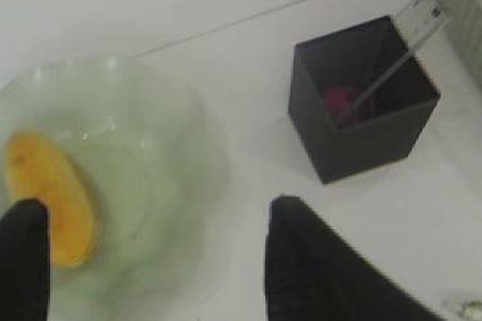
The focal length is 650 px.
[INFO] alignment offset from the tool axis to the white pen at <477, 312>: Right 9 in / down 9 in.
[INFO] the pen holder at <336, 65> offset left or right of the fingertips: Right 5 in.
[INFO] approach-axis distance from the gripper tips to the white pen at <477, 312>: 10 in.
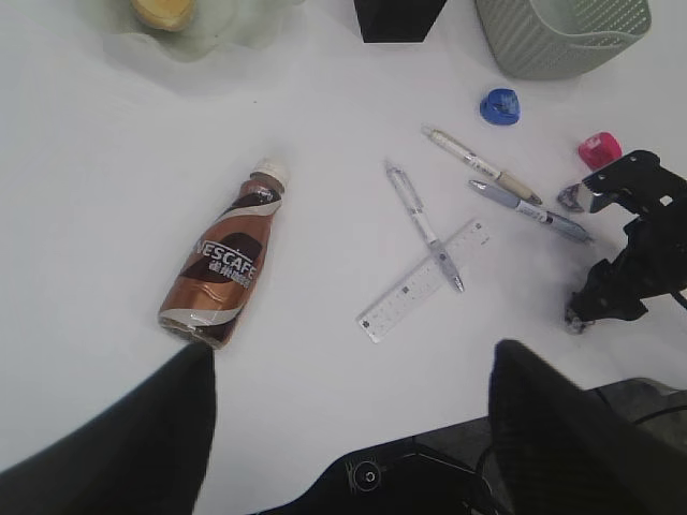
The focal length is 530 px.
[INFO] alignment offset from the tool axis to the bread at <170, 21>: Left 6 in / up 3 in.
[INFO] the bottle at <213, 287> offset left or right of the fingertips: Left 4 in.
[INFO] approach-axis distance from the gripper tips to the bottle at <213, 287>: 10 in.
